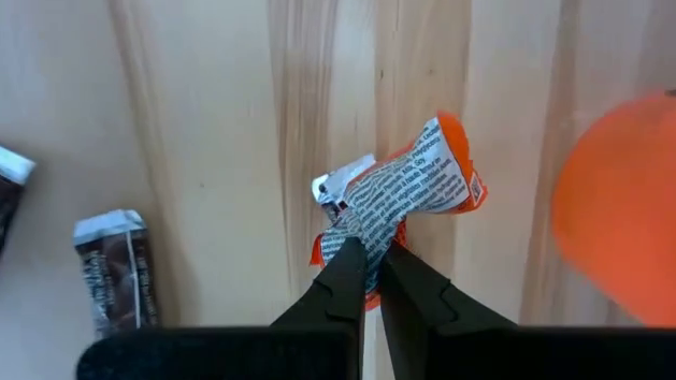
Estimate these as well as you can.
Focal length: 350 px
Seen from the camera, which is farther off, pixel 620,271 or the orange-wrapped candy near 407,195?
Pixel 620,271 is the farther one.
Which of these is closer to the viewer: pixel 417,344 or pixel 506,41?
Pixel 417,344 is nearer the lens.
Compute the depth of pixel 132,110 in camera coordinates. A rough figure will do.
139 mm or so.
